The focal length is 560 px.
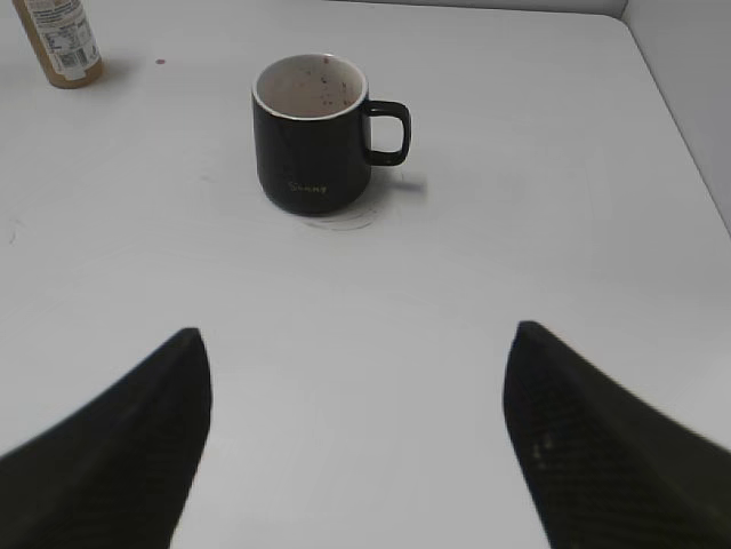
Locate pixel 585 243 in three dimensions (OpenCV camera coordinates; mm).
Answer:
(163, -8, 422)

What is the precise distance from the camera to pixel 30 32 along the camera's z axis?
0.474 meters

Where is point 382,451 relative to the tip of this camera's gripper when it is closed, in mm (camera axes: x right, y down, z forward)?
(9, 87, 199)

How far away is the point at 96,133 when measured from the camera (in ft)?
1.569

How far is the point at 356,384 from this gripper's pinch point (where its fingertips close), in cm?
23.0

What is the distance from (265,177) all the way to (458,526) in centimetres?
26.5

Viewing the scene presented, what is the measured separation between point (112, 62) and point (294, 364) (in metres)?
0.374

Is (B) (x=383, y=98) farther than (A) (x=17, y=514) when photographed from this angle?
Yes

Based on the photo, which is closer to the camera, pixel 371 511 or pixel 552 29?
pixel 371 511

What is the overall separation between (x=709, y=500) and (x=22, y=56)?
644mm

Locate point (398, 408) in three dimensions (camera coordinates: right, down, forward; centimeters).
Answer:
(1.8, 9.3, 33.5)

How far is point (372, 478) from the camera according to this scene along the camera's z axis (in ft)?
1.018

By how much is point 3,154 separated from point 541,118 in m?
0.459

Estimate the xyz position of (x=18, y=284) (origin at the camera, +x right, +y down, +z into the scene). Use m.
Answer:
(-0.235, 0.021, 0.381)

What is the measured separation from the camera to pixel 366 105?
0.388 meters

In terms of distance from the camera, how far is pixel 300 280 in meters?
0.391

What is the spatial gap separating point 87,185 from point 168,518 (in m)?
0.401

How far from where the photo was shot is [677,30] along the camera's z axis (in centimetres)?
52.2

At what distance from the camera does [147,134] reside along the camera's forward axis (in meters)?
0.480

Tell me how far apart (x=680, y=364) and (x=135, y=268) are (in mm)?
368

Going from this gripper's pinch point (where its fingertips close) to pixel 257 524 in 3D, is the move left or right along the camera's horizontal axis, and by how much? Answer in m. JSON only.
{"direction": "left", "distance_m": 0.056}

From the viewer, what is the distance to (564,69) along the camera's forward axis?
0.564m

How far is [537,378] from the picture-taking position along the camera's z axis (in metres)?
0.104

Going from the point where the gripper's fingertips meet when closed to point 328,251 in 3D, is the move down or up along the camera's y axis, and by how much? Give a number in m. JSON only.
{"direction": "up", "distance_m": 0.027}

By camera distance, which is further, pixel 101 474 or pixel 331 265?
pixel 331 265

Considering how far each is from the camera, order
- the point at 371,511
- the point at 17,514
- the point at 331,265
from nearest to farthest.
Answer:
the point at 17,514
the point at 371,511
the point at 331,265

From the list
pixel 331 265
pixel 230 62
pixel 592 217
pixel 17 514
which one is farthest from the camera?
pixel 230 62
